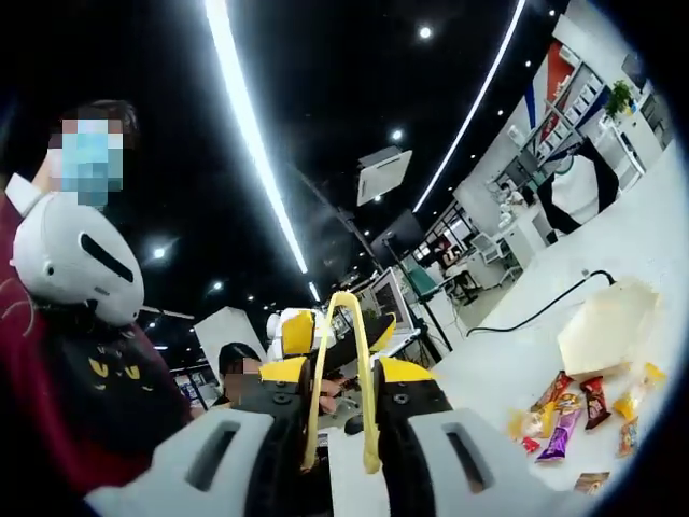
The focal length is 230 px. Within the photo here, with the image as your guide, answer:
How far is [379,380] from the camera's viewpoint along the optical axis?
9.0 centimetres

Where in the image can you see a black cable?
[537,317]

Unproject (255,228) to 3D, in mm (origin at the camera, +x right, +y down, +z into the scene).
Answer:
(-1288, -421, 3230)

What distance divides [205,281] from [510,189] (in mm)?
6255

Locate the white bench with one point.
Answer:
(646, 242)

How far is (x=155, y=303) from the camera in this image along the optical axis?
10.365ft

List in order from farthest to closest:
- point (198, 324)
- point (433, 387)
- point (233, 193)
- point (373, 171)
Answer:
point (198, 324)
point (373, 171)
point (233, 193)
point (433, 387)

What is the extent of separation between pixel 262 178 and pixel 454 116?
3400mm

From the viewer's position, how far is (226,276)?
3.843m

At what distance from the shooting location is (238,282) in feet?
13.802

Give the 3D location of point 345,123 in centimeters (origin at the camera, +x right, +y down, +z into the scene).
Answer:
(4.5, -164.2, 244.7)

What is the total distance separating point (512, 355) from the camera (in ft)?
1.159

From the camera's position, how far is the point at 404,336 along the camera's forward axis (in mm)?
761

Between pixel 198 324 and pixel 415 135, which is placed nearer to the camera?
pixel 415 135

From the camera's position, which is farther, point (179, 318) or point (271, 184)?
point (179, 318)

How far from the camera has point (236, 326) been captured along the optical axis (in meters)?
4.359

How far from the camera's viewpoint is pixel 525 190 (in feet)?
10.891

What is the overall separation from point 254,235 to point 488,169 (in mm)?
5494

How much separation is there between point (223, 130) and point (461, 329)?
9.430 ft

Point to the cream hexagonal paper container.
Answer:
(605, 325)
